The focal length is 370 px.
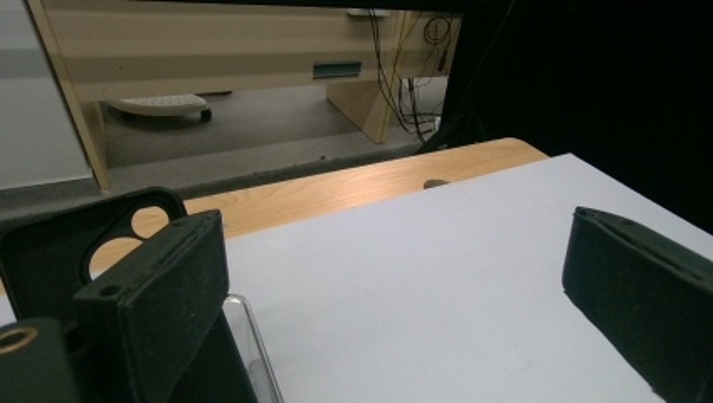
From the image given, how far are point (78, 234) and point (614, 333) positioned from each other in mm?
214

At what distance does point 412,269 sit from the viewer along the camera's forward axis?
0.340 meters

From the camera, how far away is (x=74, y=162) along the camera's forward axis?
1175 mm

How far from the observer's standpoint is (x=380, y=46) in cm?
150.7

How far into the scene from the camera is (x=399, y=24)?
1479 millimetres

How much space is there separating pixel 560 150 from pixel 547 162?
0.925 meters

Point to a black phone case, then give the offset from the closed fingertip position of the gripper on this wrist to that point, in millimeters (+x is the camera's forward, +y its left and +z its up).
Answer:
[52,252], offset (56, 153, -17)

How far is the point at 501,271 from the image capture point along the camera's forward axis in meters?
0.354

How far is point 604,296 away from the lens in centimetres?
7.6

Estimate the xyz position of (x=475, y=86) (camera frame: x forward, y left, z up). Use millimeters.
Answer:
(1415, -456, 447)

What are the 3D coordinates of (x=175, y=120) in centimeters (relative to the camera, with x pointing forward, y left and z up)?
(174.1, 87.2, 39.0)

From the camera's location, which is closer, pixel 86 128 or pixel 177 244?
pixel 177 244

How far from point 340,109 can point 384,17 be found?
693mm

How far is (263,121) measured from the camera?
1847mm

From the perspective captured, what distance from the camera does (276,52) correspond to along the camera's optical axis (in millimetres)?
1321

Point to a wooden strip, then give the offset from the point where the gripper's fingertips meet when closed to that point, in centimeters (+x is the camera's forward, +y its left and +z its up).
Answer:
(353, 187), offset (35.3, 1.4, 2.5)

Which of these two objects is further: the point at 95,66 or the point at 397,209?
the point at 95,66

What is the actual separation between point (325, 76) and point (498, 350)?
1367 millimetres

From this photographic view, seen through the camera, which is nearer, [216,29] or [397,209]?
[397,209]

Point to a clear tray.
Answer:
(254, 345)
